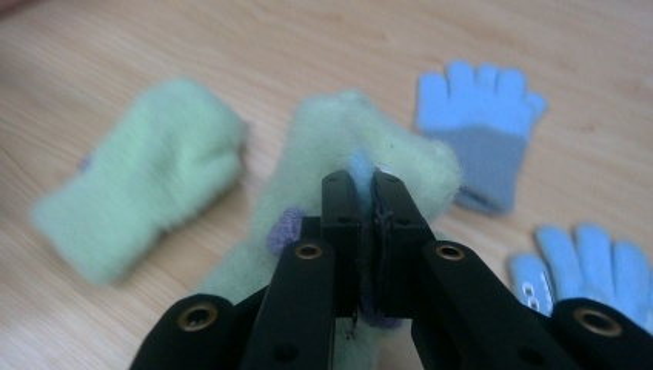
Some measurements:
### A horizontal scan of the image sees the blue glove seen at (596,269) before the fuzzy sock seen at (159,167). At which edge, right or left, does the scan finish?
left

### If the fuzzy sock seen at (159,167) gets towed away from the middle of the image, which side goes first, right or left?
left

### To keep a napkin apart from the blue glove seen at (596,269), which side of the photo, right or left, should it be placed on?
left

